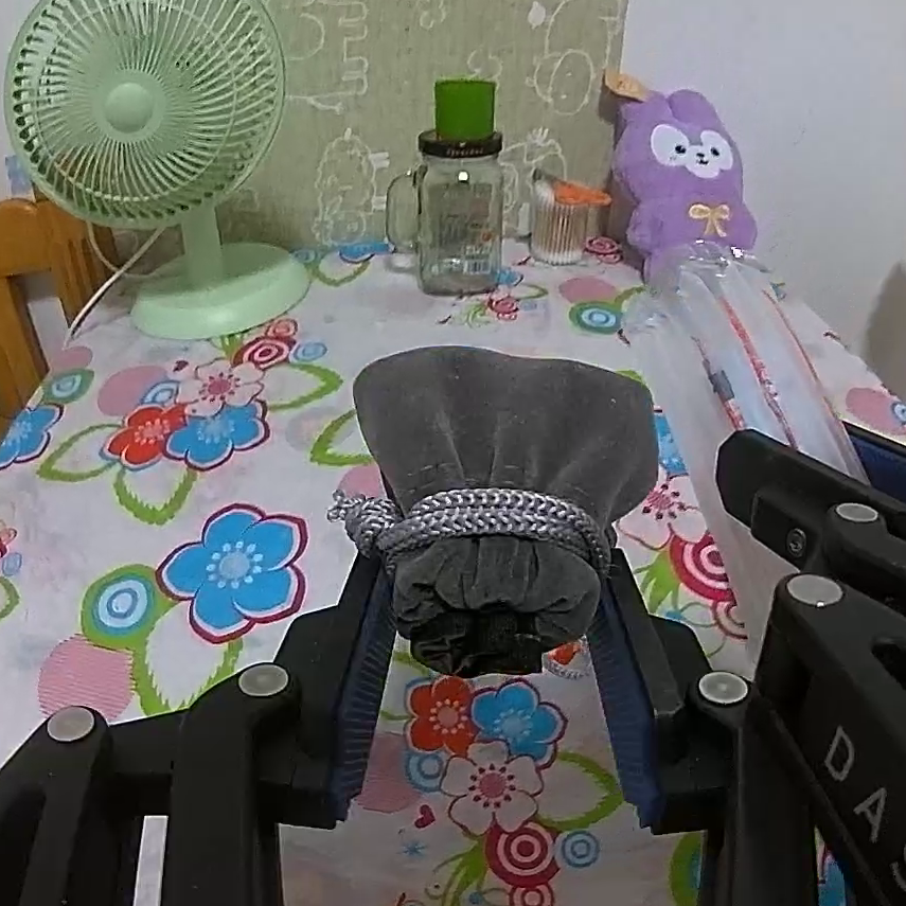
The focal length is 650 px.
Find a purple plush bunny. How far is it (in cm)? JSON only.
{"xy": [677, 159], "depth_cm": 57.9}
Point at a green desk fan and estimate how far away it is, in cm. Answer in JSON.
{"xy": [147, 73], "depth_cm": 35.0}
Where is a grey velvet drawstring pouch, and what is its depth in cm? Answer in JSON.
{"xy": [441, 418], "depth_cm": 10.8}
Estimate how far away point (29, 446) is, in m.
0.390
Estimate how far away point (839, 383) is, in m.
0.479
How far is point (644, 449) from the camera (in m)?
0.109
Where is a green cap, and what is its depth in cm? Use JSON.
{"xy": [459, 102], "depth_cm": 49.6}
